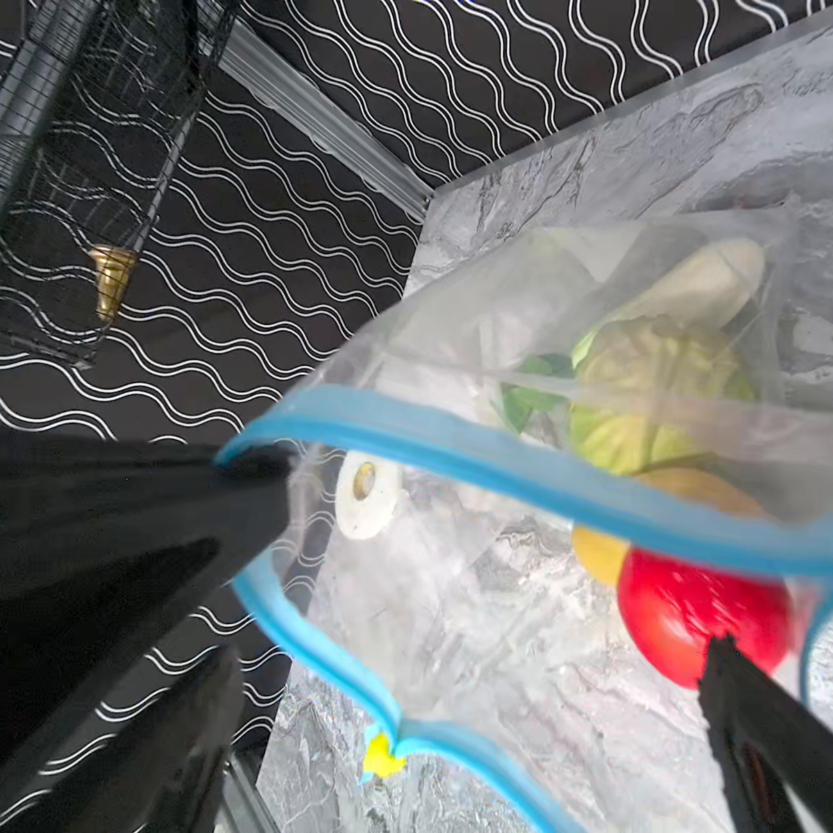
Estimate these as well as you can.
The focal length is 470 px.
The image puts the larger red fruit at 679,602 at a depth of 17 centimetres.
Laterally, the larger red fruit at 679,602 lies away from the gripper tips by 8 centimetres to the right.
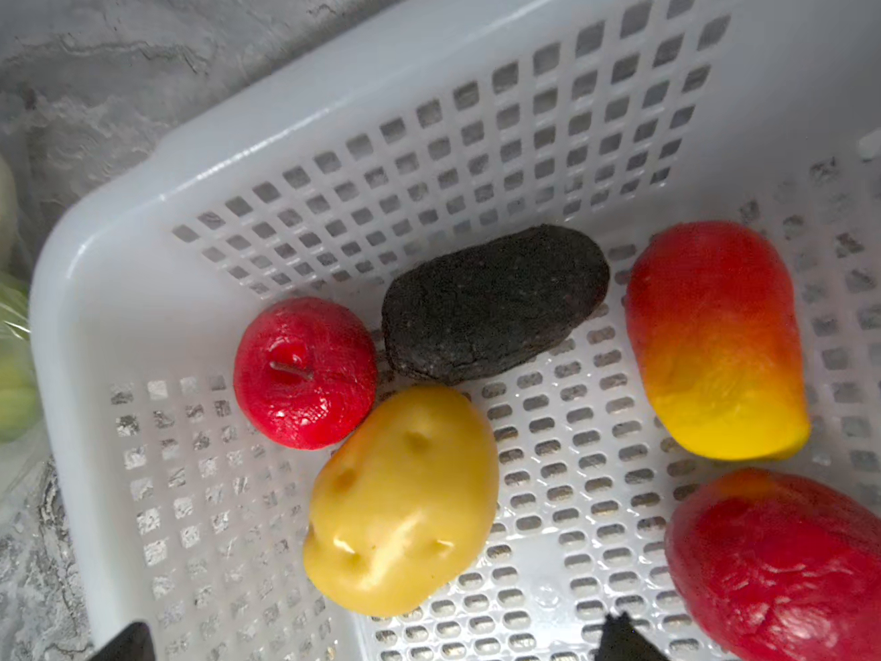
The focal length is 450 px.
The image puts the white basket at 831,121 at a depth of 12 centimetres.
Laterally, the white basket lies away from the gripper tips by 13 centimetres to the right.
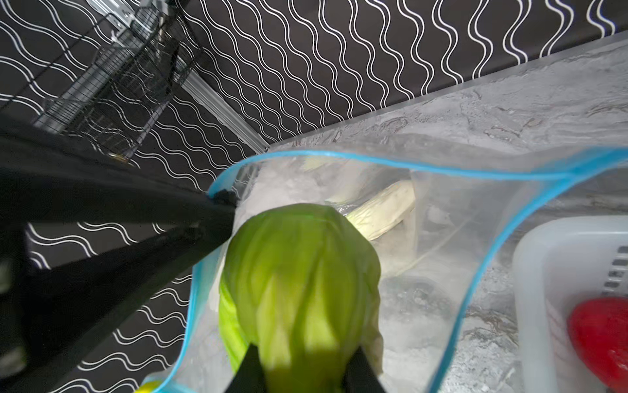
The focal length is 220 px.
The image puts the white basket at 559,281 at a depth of 16 centimetres.
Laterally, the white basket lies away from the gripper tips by 18 centimetres to the right.
